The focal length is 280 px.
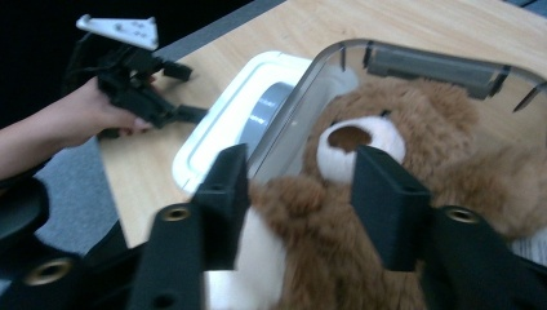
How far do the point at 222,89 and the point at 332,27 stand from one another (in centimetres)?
19.8

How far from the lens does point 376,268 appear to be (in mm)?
146

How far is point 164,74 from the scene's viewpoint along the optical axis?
0.41m

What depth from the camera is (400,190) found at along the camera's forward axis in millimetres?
74

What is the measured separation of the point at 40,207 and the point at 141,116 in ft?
0.58

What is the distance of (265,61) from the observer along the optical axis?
0.42 m

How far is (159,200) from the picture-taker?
33.5 cm

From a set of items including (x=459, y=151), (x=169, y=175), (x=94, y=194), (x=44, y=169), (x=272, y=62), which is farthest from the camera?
(x=44, y=169)

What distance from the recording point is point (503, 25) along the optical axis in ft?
1.23

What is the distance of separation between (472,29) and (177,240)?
0.48 meters

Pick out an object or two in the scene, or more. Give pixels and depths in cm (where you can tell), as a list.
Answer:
- bear (336, 257)
- container wall (303, 102): 21.5 cm

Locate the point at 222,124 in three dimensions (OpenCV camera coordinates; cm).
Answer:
(-6.7, -4.2, 37.7)

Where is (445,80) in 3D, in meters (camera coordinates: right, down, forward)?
(0.133, -0.057, 0.213)

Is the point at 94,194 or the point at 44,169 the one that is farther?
the point at 44,169

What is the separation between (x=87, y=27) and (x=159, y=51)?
1.18m

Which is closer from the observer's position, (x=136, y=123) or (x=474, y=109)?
(x=474, y=109)

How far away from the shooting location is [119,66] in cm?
31.9

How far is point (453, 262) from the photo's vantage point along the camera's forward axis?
58 millimetres
